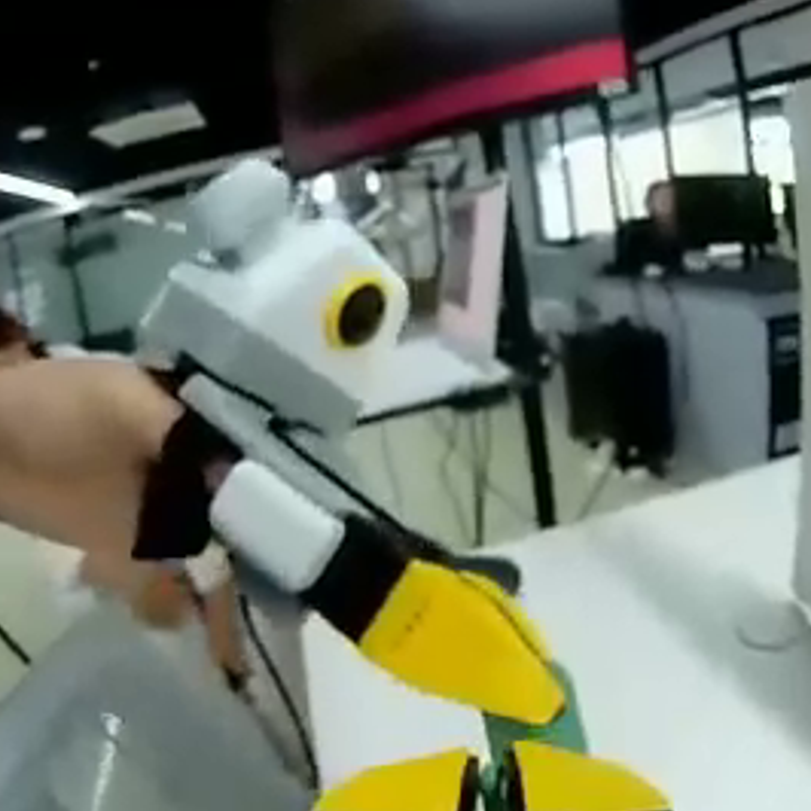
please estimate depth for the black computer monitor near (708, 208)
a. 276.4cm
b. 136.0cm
a
